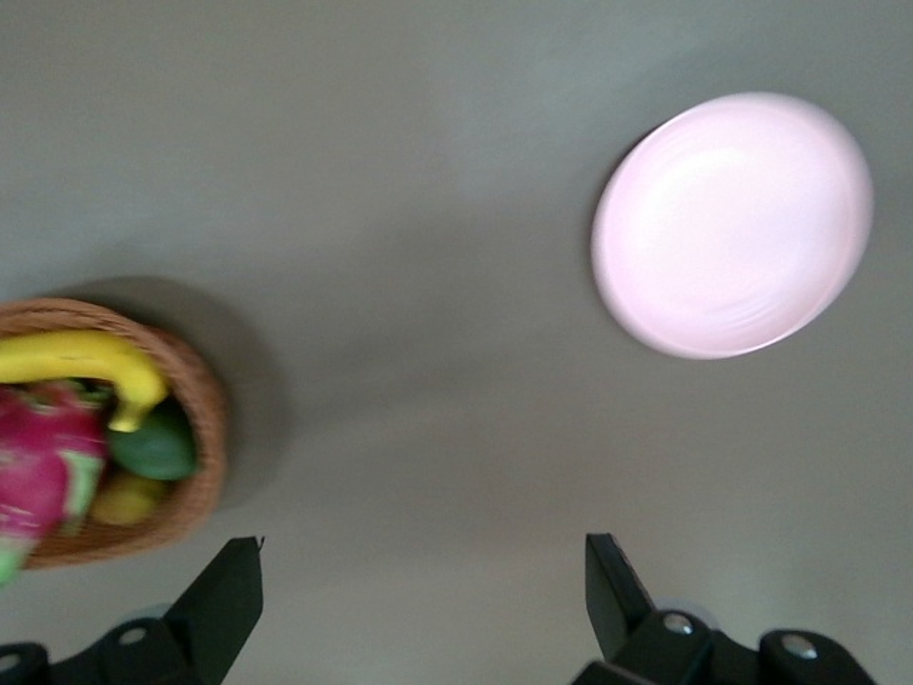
The separation between the fingertips and the pink plate at x=733, y=217 measures fifteen inches.
